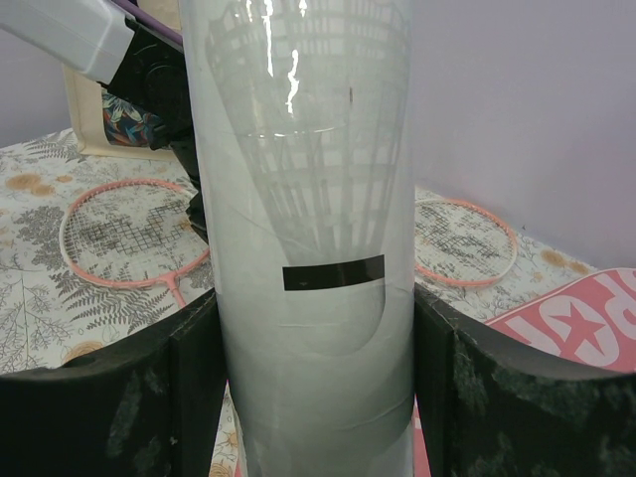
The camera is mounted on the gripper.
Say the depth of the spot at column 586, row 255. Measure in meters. 0.649 m
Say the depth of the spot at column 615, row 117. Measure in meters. 0.531 m
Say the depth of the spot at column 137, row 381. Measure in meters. 0.070 m
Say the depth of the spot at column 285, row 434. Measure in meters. 0.103 m
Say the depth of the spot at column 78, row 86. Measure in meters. 0.602 m
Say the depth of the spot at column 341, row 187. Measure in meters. 0.087 m
